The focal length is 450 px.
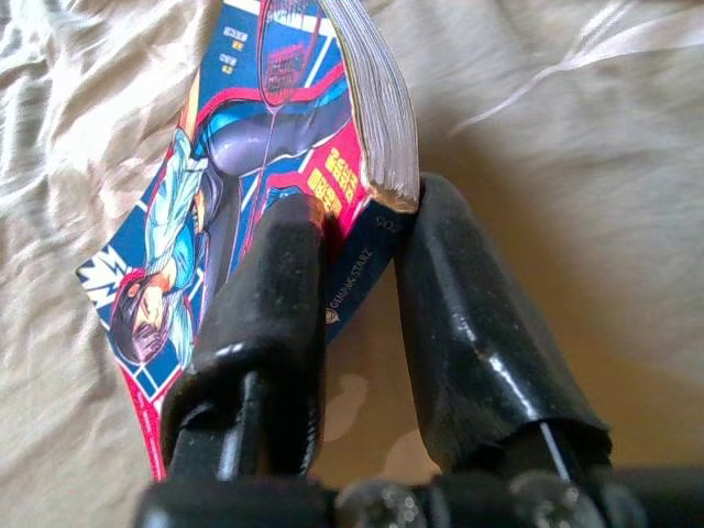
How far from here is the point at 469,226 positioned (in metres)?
0.070

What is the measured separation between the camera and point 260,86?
0.550 ft

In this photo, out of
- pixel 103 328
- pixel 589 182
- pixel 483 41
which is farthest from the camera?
pixel 103 328

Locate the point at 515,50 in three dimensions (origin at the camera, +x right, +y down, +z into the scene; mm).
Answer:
(69, -86, 180)

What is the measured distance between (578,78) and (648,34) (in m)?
0.025

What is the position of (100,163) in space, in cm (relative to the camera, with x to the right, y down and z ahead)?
(-15.0, -5.9, 26.9)

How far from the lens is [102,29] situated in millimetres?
291

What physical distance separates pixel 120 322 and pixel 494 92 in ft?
0.753

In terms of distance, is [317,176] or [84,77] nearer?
[317,176]

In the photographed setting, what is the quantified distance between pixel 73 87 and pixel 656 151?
330 millimetres

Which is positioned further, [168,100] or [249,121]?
[168,100]

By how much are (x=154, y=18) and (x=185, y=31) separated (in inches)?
1.29

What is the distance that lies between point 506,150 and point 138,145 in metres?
0.205

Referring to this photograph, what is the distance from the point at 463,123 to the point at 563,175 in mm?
45

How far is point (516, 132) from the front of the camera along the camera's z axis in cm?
17.2

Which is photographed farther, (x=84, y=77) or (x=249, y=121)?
(x=84, y=77)

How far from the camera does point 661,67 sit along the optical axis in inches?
6.05

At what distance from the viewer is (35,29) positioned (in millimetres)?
319

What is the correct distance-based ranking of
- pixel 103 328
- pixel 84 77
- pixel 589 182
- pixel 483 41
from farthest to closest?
pixel 84 77, pixel 103 328, pixel 483 41, pixel 589 182

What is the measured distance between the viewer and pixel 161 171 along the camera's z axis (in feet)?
0.865

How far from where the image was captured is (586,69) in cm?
16.6

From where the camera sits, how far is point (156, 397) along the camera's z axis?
9.23 inches

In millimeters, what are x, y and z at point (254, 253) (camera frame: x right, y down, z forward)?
(-14, -1, 66)
